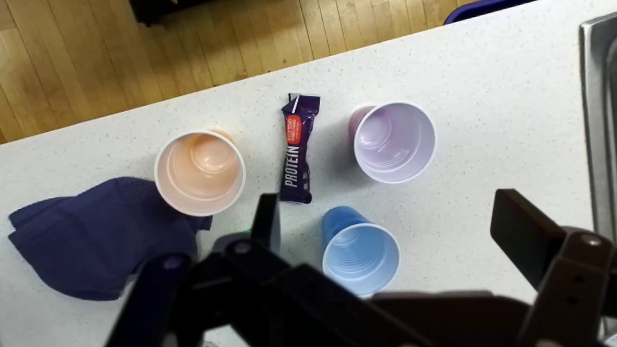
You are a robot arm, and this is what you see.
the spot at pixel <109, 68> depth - 1.31 m.
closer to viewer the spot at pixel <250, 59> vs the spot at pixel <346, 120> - The spot at pixel <346, 120>.
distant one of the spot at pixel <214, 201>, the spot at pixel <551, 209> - The spot at pixel <551, 209>.
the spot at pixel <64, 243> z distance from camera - 0.47 m.
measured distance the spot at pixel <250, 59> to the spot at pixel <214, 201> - 1.01 m.
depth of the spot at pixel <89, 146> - 0.50 m.
